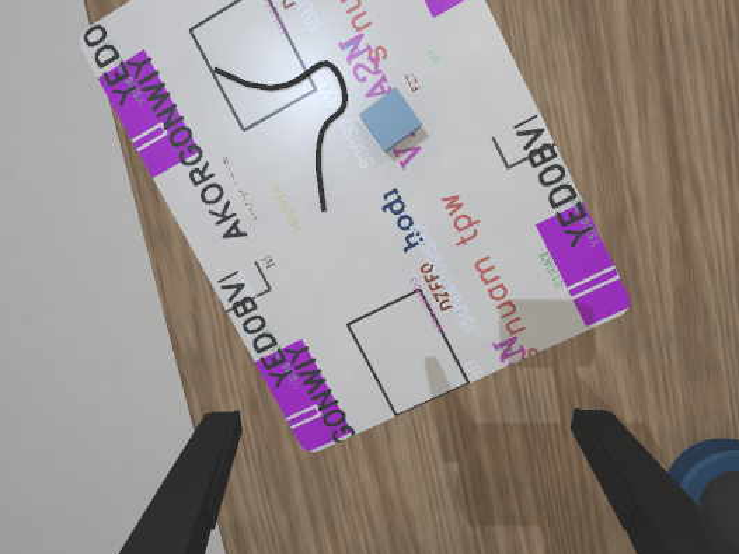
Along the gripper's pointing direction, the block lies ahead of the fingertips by 11.3 in.
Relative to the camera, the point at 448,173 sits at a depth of 15.9 in.
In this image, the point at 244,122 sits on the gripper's left.
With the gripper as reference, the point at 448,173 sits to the right.
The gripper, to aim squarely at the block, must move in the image up.
